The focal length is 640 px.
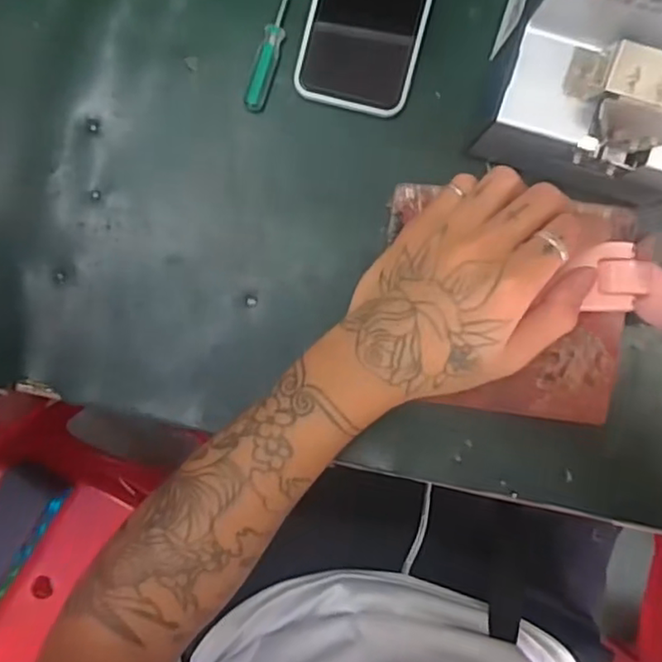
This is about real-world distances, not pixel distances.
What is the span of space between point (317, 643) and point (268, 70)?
41.8cm

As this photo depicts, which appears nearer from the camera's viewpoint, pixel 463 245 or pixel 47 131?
pixel 463 245

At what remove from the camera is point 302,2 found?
16.45 inches

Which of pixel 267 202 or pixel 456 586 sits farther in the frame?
pixel 456 586

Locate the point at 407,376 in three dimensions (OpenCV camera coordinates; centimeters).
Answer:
(4.1, 2.5, 35.0)

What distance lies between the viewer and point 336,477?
65.9 cm

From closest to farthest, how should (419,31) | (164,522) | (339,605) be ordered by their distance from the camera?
(164,522)
(419,31)
(339,605)

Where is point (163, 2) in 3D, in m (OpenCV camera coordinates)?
(-0.111, -0.217, 0.416)

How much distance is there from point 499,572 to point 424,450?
0.16 m

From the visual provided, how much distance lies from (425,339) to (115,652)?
25.0 cm

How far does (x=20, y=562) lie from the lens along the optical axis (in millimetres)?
694

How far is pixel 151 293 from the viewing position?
435 millimetres

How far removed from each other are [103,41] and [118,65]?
0.065ft

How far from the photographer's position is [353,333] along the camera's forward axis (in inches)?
14.30

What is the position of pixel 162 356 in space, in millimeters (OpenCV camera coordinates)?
(-117, 18, 437)

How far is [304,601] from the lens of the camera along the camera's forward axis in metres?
0.52

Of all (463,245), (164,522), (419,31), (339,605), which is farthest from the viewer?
(339,605)

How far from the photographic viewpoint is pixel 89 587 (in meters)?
0.38

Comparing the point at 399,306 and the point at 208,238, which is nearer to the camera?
the point at 399,306

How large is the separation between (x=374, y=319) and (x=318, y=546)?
0.36 meters

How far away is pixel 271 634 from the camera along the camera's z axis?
51.3 centimetres

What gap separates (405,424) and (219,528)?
14.4cm

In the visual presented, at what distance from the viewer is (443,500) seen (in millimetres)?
563
